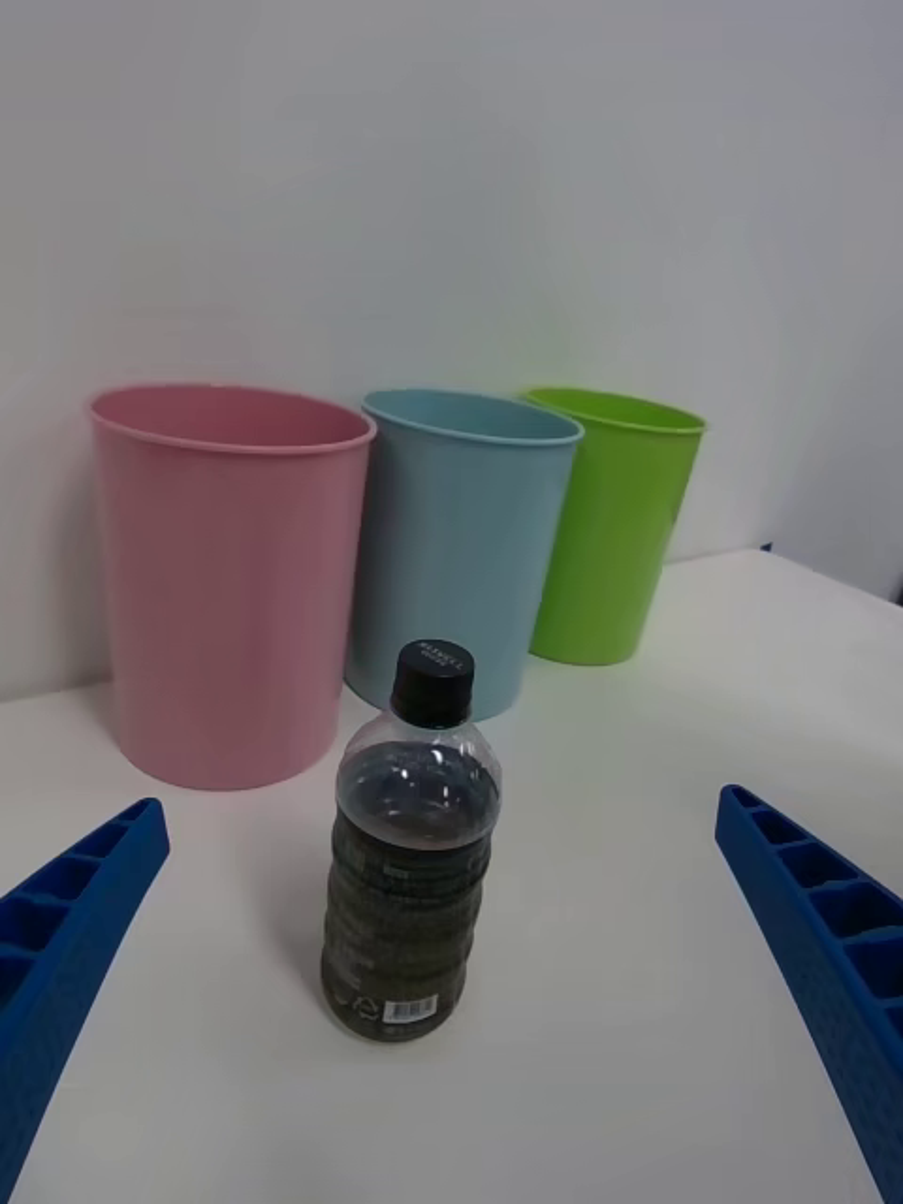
Q1. Need to know the nearer one: the pink bin or the bottle.
A1. the bottle

Q2. Is the pink bin small enough across to fit a 200 millimetres opening? (Y/N)
A2. Y

Q3. 50 millimetres wide hole, the bottle pass or not
(Y/N)
A3. N

Q4. How long does the pink bin measure from end to end, in millimeters?
A4. 269 millimetres

